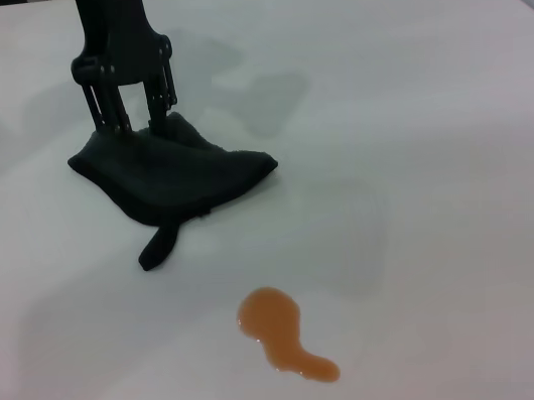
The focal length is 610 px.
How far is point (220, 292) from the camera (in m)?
0.393
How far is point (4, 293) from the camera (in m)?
0.398
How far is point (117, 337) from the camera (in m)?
0.372
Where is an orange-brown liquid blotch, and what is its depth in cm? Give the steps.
Position in the image: (284, 337)
Opposite edges: (249, 294), (325, 381)
Size in the image = sqrt((325 - 249)^2 + (381 - 294)^2) = 116 px
Actual size: about 7.1 cm
Depth = focal length * actual size / size in the image = 610 * 7.1 / 116 = 37.3 cm
